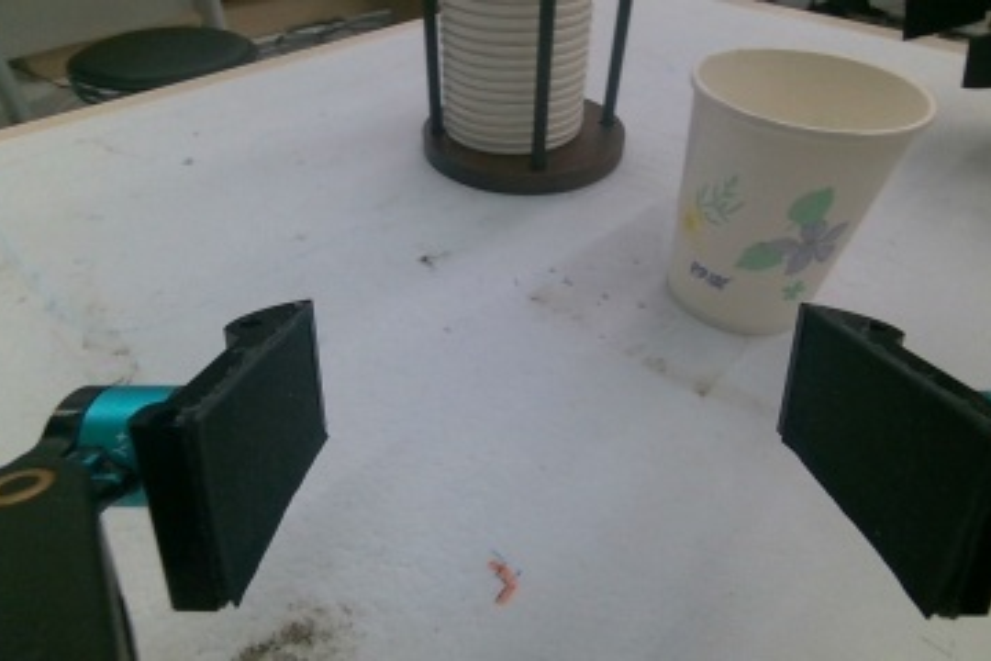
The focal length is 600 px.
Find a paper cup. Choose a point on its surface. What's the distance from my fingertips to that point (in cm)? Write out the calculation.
Where the fingertips would meet: pixel (549, 370), depth: about 11.4 cm
Paper cup: pixel (796, 188), depth: about 17.3 cm
Forward = object depth - fingertip depth = 17.3 - 11.4 = 5.9 cm
Right of the fingertips: about 7.7 cm
Down from the fingertips: about -4.9 cm
Distance = sqrt(forward^2 + right^2 + down^2) = sqrt(5.9^2 + 7.7^2 + (-4.9)^2) = 10.9 cm
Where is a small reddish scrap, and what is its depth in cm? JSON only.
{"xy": [507, 582], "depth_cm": 14.8}
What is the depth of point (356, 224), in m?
0.267
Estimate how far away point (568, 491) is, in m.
0.168
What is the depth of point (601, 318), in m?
0.223
